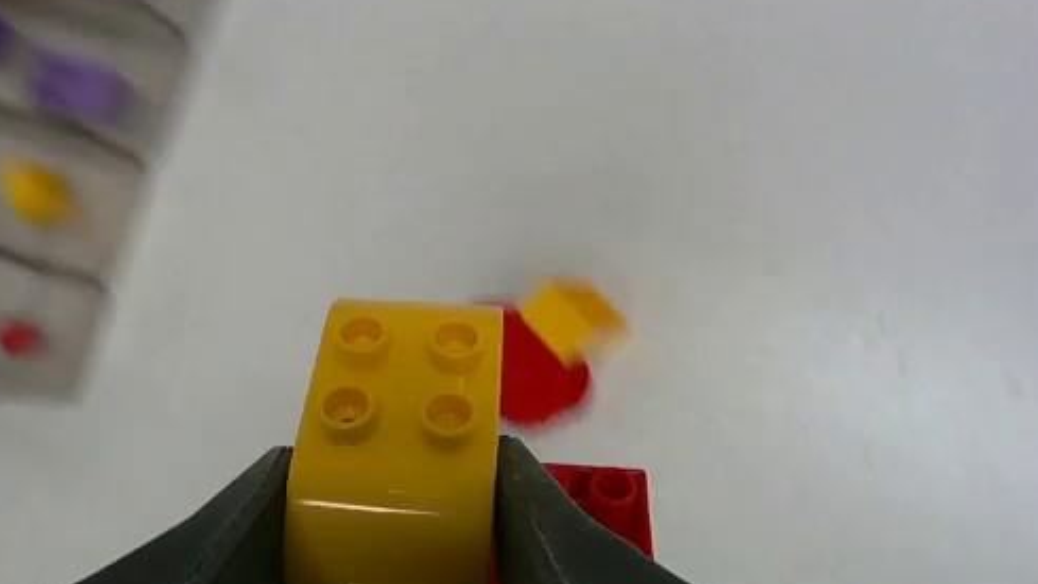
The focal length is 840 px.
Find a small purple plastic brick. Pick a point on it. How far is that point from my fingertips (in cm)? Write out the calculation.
Where the fingertips would meet: pixel (397, 458), depth ≈ 14.9 cm
Small purple plastic brick: pixel (75, 88), depth ≈ 48.6 cm
Forward = object depth - fingertip depth = 48.6 - 14.9 = 33.7 cm
Right of the fingertips ≈ -20.0 cm
Down from the fingertips ≈ -17.2 cm
Straight-line distance = √(forward² + right² + down²) = √(33.7² + (-20.0)² + (-17.2)²) = 42.8 cm
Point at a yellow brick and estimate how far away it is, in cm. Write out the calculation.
Pixel: (395, 444)
Opposite edges: (293, 456), (495, 468)
Apparent size = √((495 - 293)² + (468 - 456)²) = 202 px
Actual size ≈ 3.1 cm
Distance from the camera = focal length × actual size / apparent size = 840 × 3.1 / 202 = 12.9 cm
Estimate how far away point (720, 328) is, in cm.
39.8
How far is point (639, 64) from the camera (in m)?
0.425
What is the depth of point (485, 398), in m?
0.137
